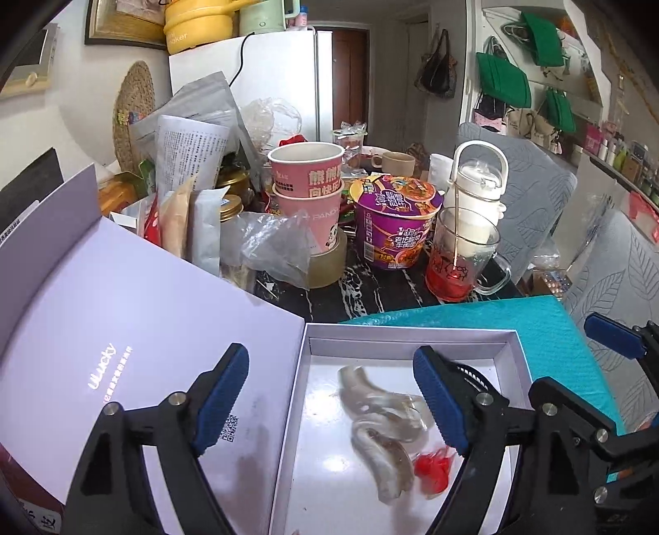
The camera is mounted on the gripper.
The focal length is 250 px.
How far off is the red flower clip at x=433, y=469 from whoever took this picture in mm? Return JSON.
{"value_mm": 157}
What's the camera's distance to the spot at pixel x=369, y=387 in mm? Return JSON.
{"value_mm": 229}
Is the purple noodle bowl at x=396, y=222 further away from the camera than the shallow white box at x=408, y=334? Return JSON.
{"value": true}
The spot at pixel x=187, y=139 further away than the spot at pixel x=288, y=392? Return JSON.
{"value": true}
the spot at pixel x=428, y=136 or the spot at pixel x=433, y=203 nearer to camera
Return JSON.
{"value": "spot at pixel x=433, y=203"}
